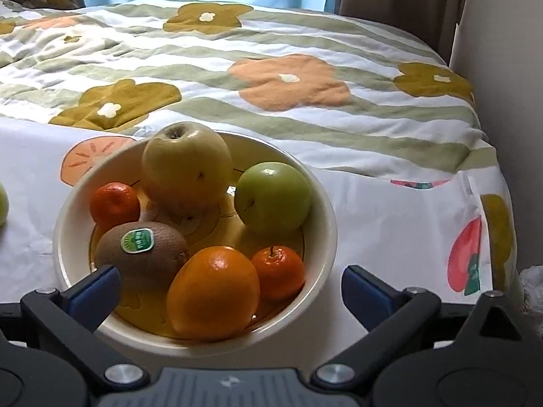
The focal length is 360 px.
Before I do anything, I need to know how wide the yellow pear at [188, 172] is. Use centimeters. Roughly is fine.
7 cm
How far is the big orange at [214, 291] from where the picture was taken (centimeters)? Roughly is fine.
19 cm
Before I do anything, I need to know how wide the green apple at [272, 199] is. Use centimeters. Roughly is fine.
6 cm
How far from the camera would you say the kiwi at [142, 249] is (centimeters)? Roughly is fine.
22 cm
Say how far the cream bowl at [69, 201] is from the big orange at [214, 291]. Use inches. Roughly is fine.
6 in
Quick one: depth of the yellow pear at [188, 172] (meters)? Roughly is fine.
0.25 m
